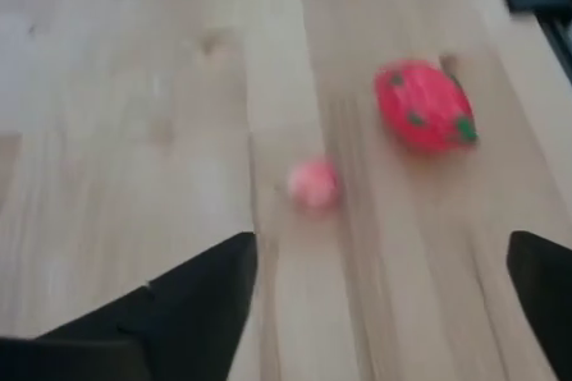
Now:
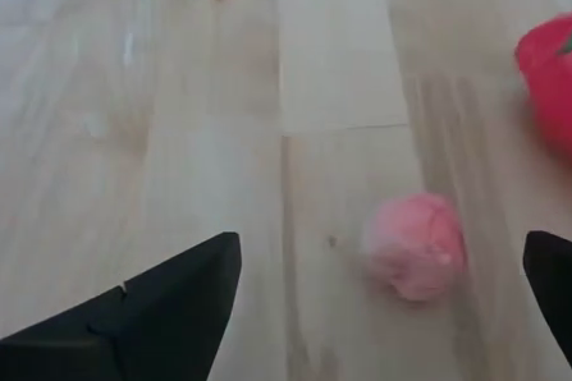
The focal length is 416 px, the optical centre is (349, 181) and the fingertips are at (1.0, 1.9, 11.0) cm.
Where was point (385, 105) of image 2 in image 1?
[307, 113]
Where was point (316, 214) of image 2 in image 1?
[268, 174]
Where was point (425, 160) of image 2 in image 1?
[327, 142]
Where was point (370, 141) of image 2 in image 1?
[298, 133]
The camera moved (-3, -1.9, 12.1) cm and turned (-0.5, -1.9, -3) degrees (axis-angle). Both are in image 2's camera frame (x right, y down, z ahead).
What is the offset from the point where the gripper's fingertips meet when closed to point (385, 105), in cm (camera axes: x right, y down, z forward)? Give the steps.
In image 1: (307, 113)
Lens distortion: small
Corrected for the turn = (307, 113) rotated by (0.5, 1.9, 3) degrees = (325, 108)
Shift in x = 325 - 385 = -60 px
Pixels from centre = 325 - 349 = -24 px
Depth = (focal length * move right - pixels from centre * move ahead) / shift = (416 * (-3) - (-24) * 12.1) / (-60) = (-1248 - (-290.4)) / (-60) = -957.6 / (-60) = 16.0 cm
Right of the camera = (x - centre x) * depth / focal length = (385 - 349) * 16.0 / 416 = 1.4 cm
Down from the camera = (y - centre y) * depth / focal length = (105 - 181) * 16.0 / 416 = -2.9 cm
From the fingertips = (right, down, depth) - fingertips = (1.4, -2.9, 16.0) - (1.0, 1.9, 11.0) = (0.4, -4.8, 5.0) cm
Would closing now pinch that exact spot? no
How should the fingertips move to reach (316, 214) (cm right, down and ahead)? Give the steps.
In image 1: (268, 174)
Lens distortion: small
Corrected for the turn = (268, 174) rotated by (0.5, 1.9, 3) degrees = (283, 167)
Shift in y = 167 - 214 = -47 px
Pixels from centre = 167 - 181 = -14 px
Depth = (focal length * move down - pixels from centre * move ahead) / shift = (416 * (-1.9) - (-14) * 12.1) / (-47) = (-790.4 - (-169.4)) / (-47) = -621 / (-47) = 13.2 cm
Right of the camera = (x - centre x) * depth / focal length = (316 - 349) * 13.2 / 416 = -1.0 cm
Down from the camera = (y - centre y) * depth / focal length = (214 - 181) * 13.2 / 416 = 1.0 cm
From the fingertips = (right, down, depth) - fingertips = (-1.0, 1.0, 13.2) - (1.0, 1.9, 11.0) = (-2.0, -0.9, 2.2) cm
Would closing now pinch that exact spot? no
